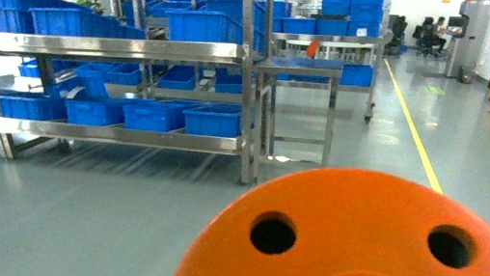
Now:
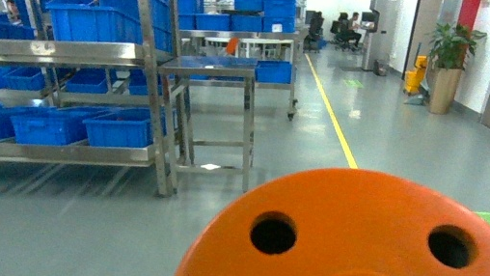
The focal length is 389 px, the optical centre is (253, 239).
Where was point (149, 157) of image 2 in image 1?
[237, 147]
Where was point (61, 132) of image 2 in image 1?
[163, 121]
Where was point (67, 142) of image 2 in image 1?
[167, 129]
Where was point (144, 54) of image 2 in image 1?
[243, 54]
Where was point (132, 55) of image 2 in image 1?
[233, 54]
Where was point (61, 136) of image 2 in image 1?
[162, 124]
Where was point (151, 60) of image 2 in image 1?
[249, 59]
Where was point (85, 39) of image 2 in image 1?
[194, 39]
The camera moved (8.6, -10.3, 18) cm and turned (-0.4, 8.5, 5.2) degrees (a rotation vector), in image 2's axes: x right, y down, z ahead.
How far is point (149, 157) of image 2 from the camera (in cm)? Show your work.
In image 1: (237, 147)
Lens distortion: small
With the camera's turn undone = (237, 147) rotated by (0.4, -8.5, -5.2) degrees = (170, 147)
Shift in x = 170 − 149 = 21 px
Pixels from centre = 170 − 253 = -83 px
Depth = (focal length × move right − pixels from centre × move ahead) / shift = (389 × 8.6 − (-83) × 18) / 21 = (3345.4 − (-1494)) / 21 = 4839.4 / 21 = 230.4 cm
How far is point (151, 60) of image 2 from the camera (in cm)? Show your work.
In image 1: (249, 59)
Lens distortion: small
With the camera's turn undone = (249, 59) rotated by (0.4, -8.5, -5.2) degrees = (174, 57)
Shift in x = 174 − 151 = 23 px
Pixels from centre = 174 − 253 = -79 px
Depth = (focal length × move right − pixels from centre × move ahead) / shift = (389 × 8.6 − (-79) × 18) / 23 = (3345.4 − (-1422)) / 23 = 4767.4 / 23 = 207.3 cm
